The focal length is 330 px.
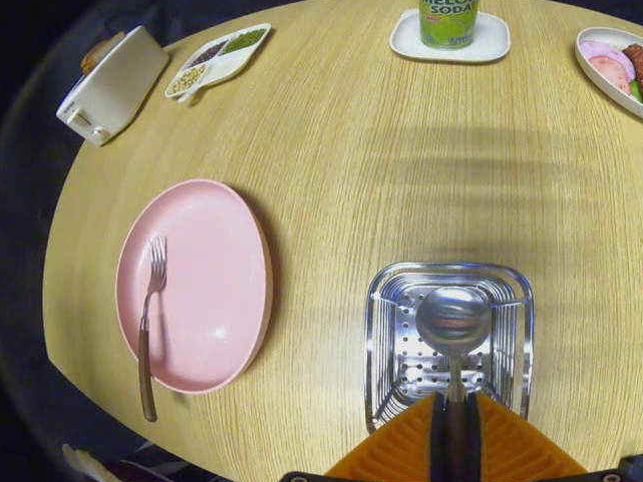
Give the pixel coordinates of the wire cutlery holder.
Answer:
(383,344)

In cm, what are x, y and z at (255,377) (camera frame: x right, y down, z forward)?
(-6.6, 12.5, 25.5)

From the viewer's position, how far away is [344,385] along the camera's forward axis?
0.751 feet

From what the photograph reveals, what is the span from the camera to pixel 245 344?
259mm

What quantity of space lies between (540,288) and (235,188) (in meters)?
0.291

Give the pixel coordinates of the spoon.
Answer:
(453, 321)

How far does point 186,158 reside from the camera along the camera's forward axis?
14.25 inches

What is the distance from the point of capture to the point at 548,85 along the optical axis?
0.248 m

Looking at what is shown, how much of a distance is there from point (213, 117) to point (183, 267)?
20.6cm

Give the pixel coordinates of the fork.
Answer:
(143, 357)

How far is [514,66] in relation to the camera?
10.53 inches

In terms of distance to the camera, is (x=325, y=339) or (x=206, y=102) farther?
(x=206, y=102)

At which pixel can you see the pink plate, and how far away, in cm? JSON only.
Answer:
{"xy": [208, 283], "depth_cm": 29.1}

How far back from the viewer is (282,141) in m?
0.319

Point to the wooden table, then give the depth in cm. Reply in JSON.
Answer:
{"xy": [457, 182], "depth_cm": 24.8}

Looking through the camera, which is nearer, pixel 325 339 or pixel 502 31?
pixel 325 339

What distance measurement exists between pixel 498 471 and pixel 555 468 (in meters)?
0.018

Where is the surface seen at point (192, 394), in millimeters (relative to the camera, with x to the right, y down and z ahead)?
(-143, 155, 270)

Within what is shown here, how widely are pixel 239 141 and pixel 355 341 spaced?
259 mm

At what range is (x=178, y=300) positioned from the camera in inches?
11.81

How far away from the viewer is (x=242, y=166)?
32.5 centimetres
